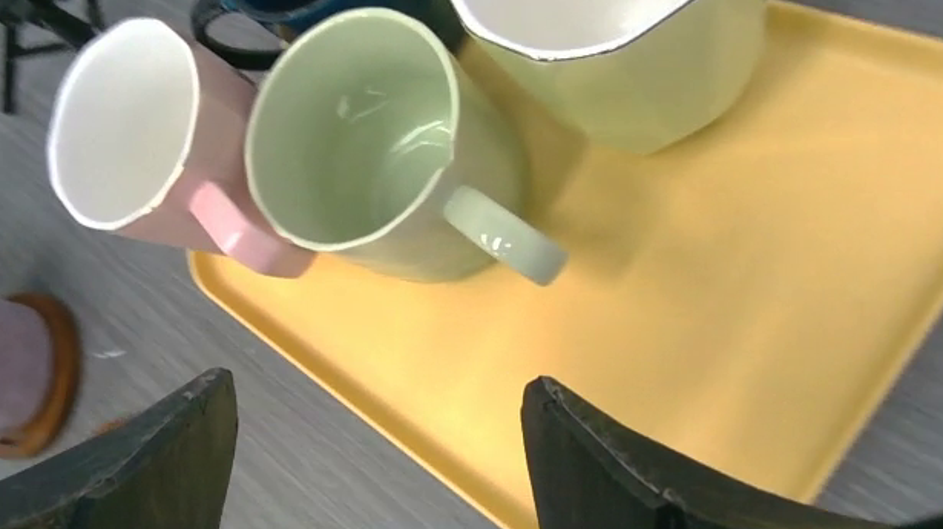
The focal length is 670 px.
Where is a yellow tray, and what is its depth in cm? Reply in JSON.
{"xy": [775, 246], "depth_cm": 23.7}
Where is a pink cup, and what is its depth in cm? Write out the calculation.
Pixel: (152, 100)
Opposite edges: (166, 244), (216, 58)
Span in pixels = √((216 − 166)² + (244 − 58)²) = 193 px
True span ≈ 7.3 cm
Depth = focal length × true span / span in pixels = 670 × 7.3 / 193 = 25.3 cm
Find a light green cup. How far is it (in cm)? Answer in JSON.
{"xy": [382, 146], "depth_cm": 30.2}
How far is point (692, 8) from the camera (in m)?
0.158
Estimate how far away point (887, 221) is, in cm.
22.2
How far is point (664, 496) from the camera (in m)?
0.079
